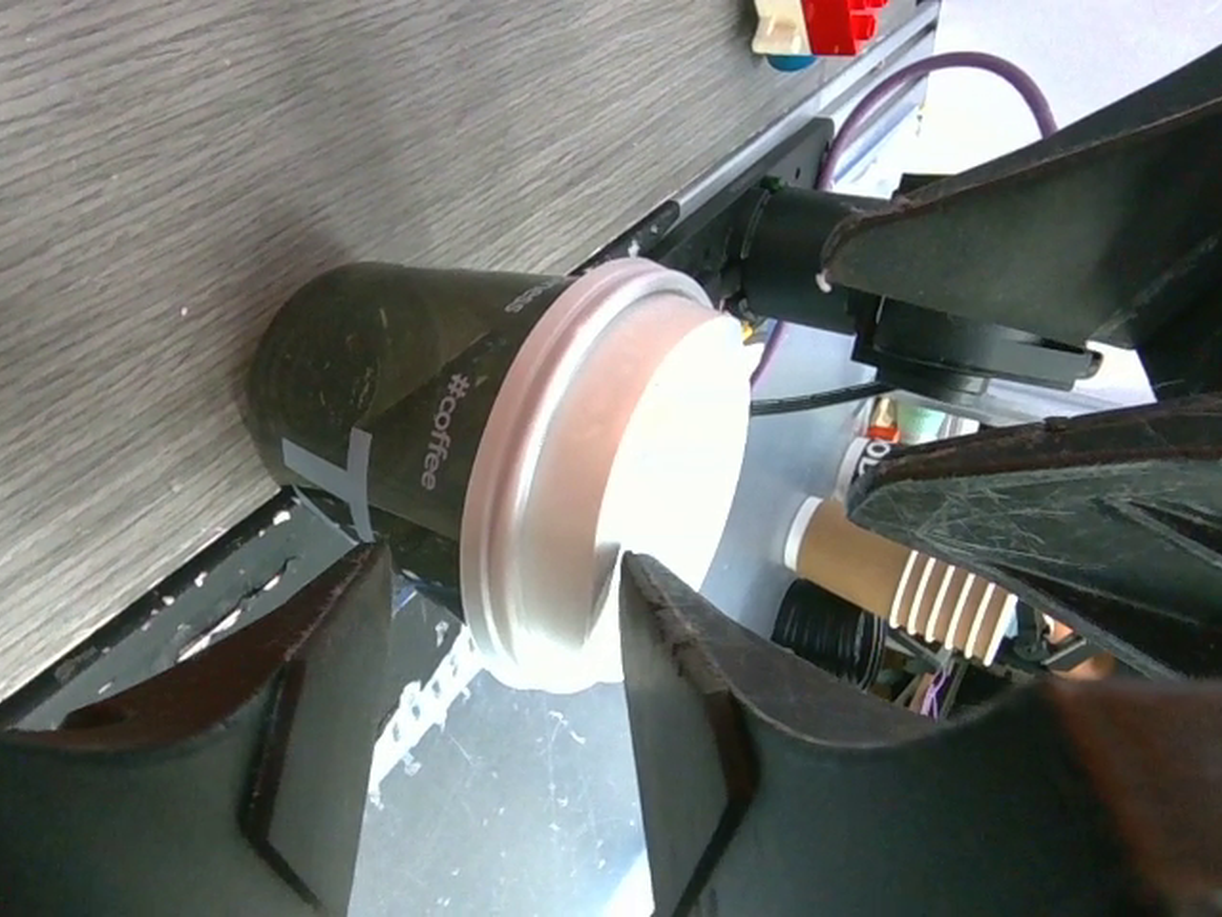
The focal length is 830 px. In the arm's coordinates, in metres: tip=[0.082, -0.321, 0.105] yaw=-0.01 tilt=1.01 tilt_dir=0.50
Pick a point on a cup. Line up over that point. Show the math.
Cup: at (495, 415)
Where the gripper would land: (501, 562)
Offset right in the image: about 0.001 m
Offset up in the image: about 0.027 m
Image right, in the arm's axes = (cos(yaw), sin(yaw)) = (cos(-0.01), sin(-0.01)) = (1.000, -0.010)
Image up, in the arm's axes = (-sin(yaw), cos(yaw)) = (0.010, 1.000)
Move = offset right * image right + offset up * image up = 0.001 * (1.000, -0.010) + 0.027 * (0.010, 1.000) = (0.001, 0.027) m
Goal = tip + move = (0.082, -0.321) + (0.001, 0.027) = (0.083, -0.294) m
Length of the move = sqrt(0.001^2 + 0.027^2) = 0.027 m
Lined up already (within 0.02 m)? 0.027 >= 0.02, so no
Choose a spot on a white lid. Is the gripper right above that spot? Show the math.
White lid: at (613, 440)
Where the gripper would land: (501, 562)
Offset right in the image: about 0.006 m
Offset up in the image: about 0.026 m
Image right, in the arm's axes = (cos(yaw), sin(yaw)) = (cos(-0.01), sin(-0.01)) = (1.000, -0.010)
Image up, in the arm's axes = (-sin(yaw), cos(yaw)) = (0.010, 1.000)
Move = offset right * image right + offset up * image up = 0.006 * (1.000, -0.010) + 0.026 * (0.010, 1.000) = (0.006, 0.026) m
Goal = tip + move = (0.082, -0.321) + (0.006, 0.026) = (0.088, -0.295) m
Length of the move = sqrt(0.006^2 + 0.026^2) = 0.027 m
Lined up (within 0.02 m)? 0.027 >= 0.02, so no
